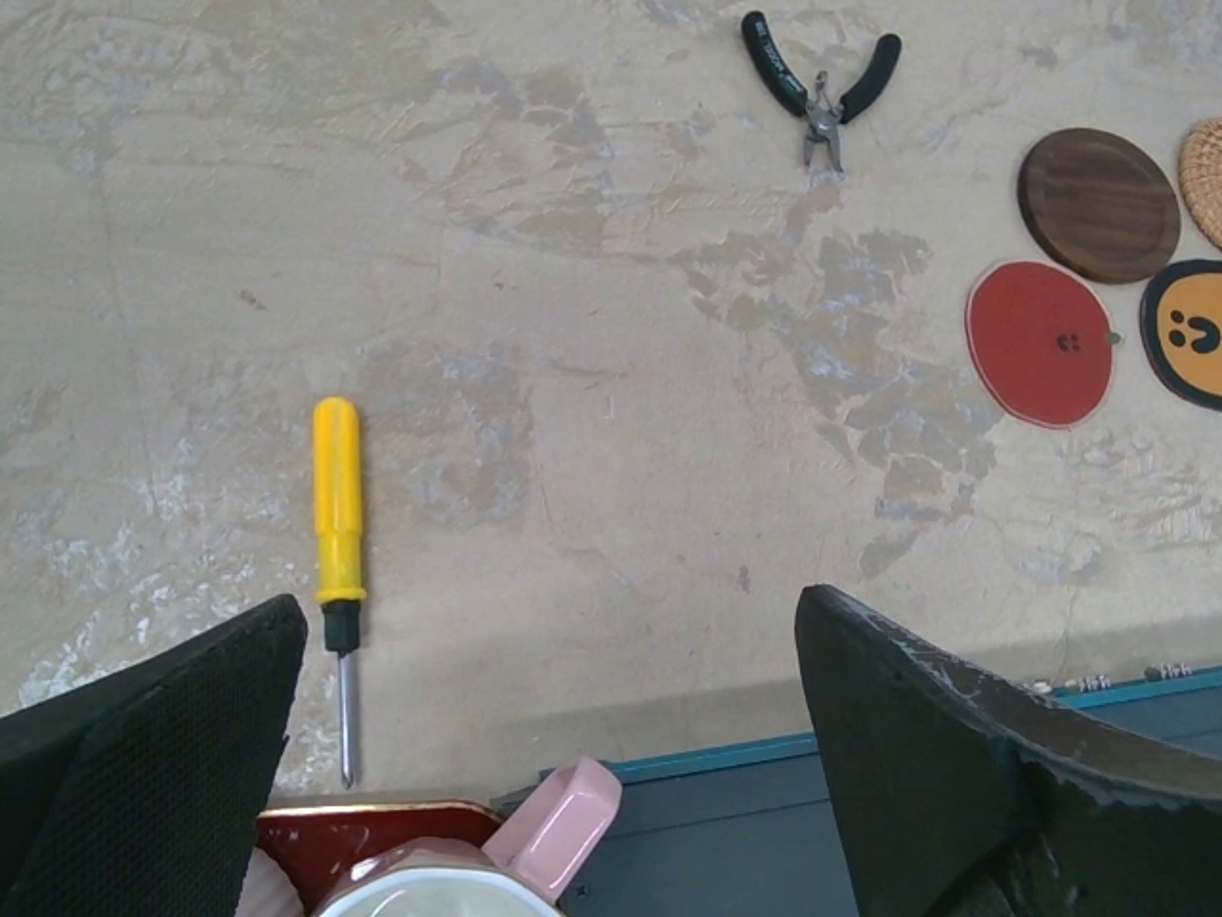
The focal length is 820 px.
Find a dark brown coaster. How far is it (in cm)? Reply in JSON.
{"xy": [1100, 211], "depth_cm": 42.0}
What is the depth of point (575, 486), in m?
0.346
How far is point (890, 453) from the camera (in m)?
0.372
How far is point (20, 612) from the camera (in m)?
0.301
